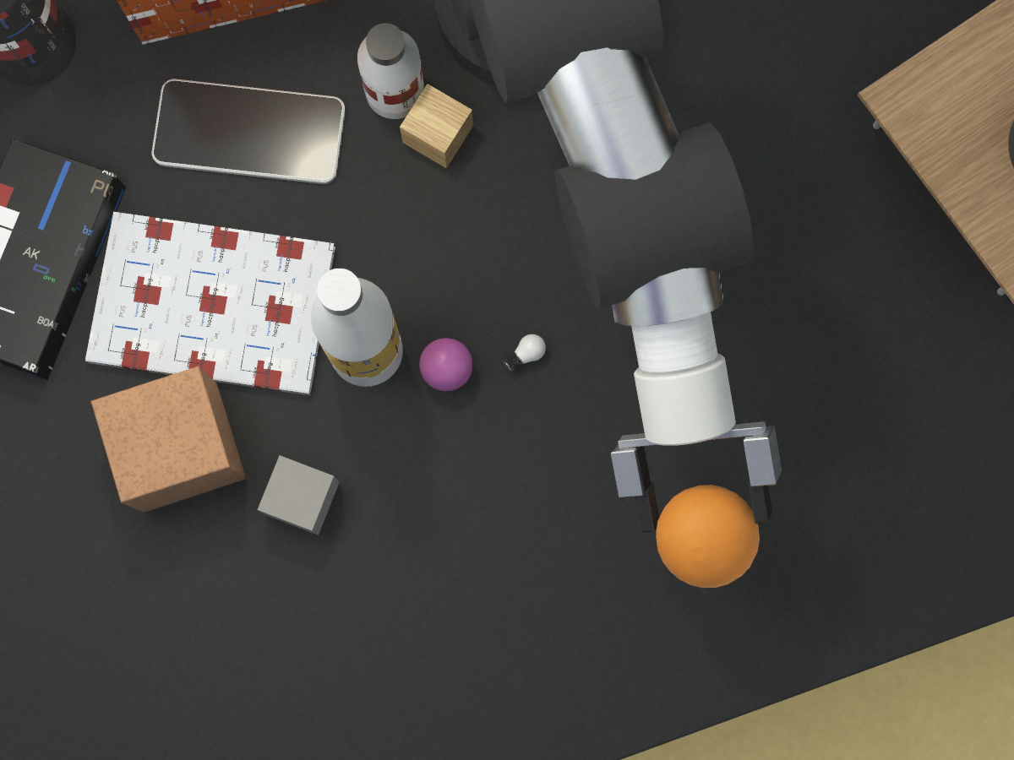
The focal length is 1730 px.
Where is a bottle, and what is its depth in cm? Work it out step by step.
Pixel: (356, 328)
Edges: (320, 344), (391, 309)
Span in pixels = sqrt((391 - 320)**2 + (344 - 309)**2) = 79 px
Actual span ~ 5.8 cm
Depth = focal length * actual span / span in pixels = 1730 * 5.8 / 79 = 127.0 cm
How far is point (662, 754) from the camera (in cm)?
203.9
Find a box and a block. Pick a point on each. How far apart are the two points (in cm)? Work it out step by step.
Box: pixel (168, 440), depth ~ 132.1 cm
Block: pixel (436, 126), depth ~ 140.6 cm
Offset across the image ~ 32.3 cm
Depth offset = 140.6 - 132.1 = 8.5 cm
Total distance = sqrt(offset across the image**2 + depth offset**2) = sqrt(32.3**2 + 8.5**2) = 33.4 cm
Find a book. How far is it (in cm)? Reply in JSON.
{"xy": [209, 302], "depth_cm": 141.3}
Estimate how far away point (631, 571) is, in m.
1.389
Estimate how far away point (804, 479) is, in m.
1.401
